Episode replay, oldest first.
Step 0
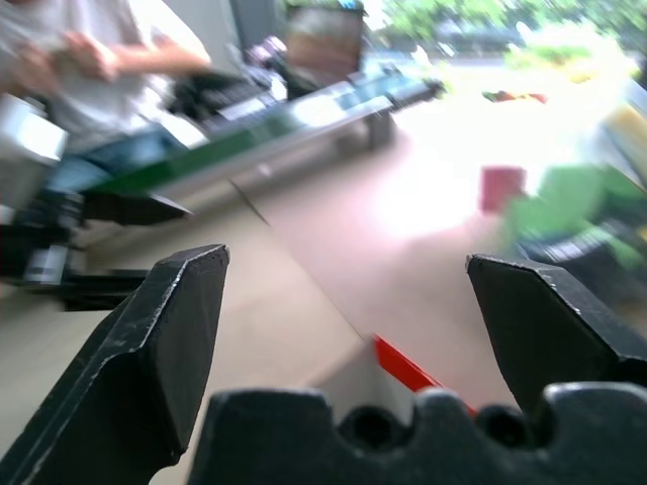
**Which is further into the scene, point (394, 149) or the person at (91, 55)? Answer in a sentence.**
Depth comparison of point (394, 149) and the person at (91, 55): the farther is the person at (91, 55).

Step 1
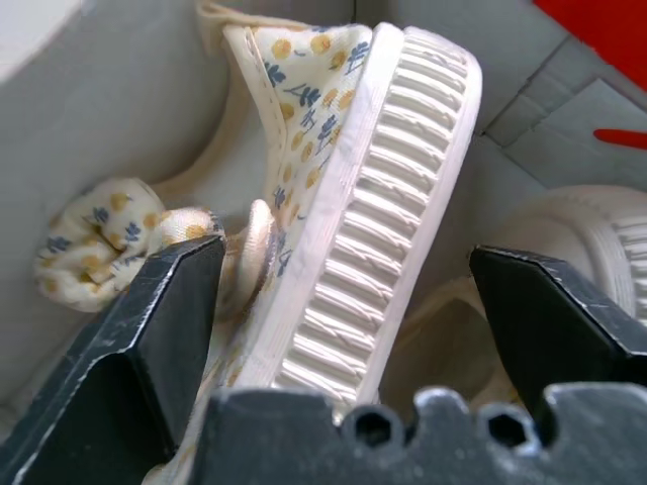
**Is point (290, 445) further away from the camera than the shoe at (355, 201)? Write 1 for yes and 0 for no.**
0

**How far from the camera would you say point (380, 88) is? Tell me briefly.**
The depth at point (380, 88) is 8.6 centimeters.

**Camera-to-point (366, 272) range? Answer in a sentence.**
Relative to the camera, point (366, 272) sits at a depth of 7.6 centimeters.

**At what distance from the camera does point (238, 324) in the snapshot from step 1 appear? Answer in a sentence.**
The distance between the lens and point (238, 324) in the snapshot from step 1 is 9.5 centimeters.

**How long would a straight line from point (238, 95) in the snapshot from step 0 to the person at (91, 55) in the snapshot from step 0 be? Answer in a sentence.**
The person at (91, 55) in the snapshot from step 0 lies at a distance from point (238, 95) in the snapshot from step 0 of about 32.3 centimeters.

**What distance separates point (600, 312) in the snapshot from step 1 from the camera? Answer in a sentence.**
The depth of point (600, 312) in the snapshot from step 1 is 6.4 centimeters.

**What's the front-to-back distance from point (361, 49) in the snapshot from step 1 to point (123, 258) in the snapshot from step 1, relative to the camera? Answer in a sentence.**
Depth-wise, point (123, 258) in the snapshot from step 1 exceeds point (361, 49) in the snapshot from step 1 by 3.9 centimeters.

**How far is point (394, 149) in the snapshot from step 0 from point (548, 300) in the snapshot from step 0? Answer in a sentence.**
From point (394, 149) in the snapshot from step 0 to point (548, 300) in the snapshot from step 0 it is 51.0 centimeters.

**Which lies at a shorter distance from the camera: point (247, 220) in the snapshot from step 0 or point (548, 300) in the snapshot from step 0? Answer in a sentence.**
Of the two, point (247, 220) in the snapshot from step 0 and point (548, 300) in the snapshot from step 0, the one nearest the camera is point (548, 300) in the snapshot from step 0.

